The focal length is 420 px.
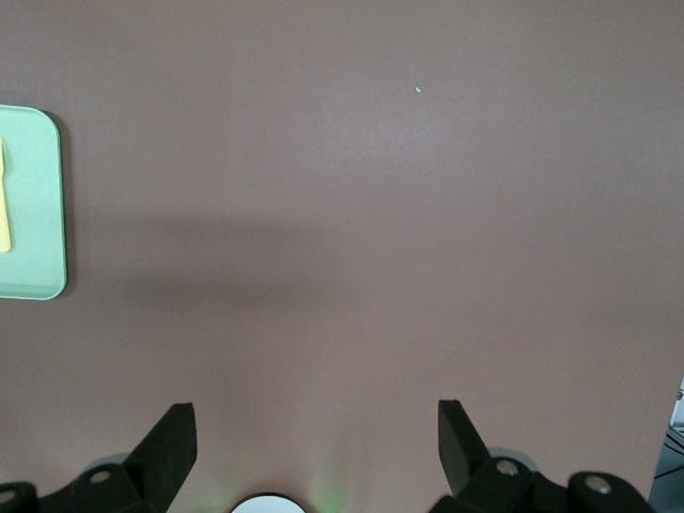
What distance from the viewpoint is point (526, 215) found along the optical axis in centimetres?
60.9

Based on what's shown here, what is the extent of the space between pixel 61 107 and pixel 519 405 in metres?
0.815

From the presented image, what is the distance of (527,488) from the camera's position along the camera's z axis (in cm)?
9.7

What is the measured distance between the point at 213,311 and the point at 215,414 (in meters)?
0.174

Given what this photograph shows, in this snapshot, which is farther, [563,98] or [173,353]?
[173,353]

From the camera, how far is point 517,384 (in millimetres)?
670

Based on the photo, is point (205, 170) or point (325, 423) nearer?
point (205, 170)

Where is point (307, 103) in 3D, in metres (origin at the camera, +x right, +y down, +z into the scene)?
(-0.051, -0.211, 0.562)

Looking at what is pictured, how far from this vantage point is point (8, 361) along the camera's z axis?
626mm

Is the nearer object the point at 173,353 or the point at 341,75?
the point at 341,75

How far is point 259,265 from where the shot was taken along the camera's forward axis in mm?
609

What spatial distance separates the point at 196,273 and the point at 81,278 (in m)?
0.168

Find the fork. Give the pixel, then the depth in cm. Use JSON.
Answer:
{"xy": [2, 202], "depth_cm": 57.0}

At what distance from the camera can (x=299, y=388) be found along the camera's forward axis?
0.656 m

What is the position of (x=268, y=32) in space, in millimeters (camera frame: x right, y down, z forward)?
(-100, -297, 541)

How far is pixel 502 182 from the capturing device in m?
0.597

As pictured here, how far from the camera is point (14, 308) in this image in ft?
1.994

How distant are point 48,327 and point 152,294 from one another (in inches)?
6.60
